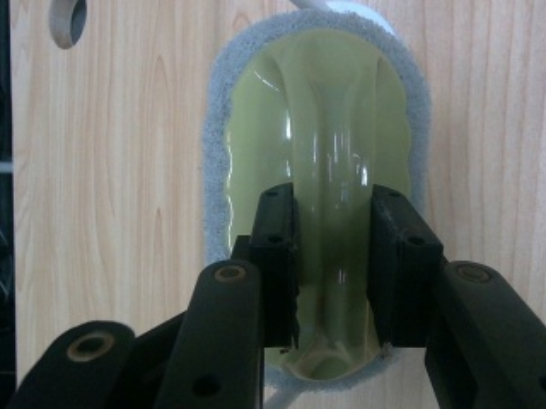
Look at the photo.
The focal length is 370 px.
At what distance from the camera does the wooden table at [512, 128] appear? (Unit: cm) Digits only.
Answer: 14.1
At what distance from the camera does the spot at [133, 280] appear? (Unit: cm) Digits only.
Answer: 26.9
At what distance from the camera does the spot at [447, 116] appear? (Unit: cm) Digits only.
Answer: 15.3
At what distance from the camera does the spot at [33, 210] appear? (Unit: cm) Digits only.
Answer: 33.3
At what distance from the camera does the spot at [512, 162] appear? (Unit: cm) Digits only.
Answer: 14.1
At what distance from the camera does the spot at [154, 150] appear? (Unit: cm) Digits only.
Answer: 24.8
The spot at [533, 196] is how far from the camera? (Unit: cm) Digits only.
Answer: 13.8
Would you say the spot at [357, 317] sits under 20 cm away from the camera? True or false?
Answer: true
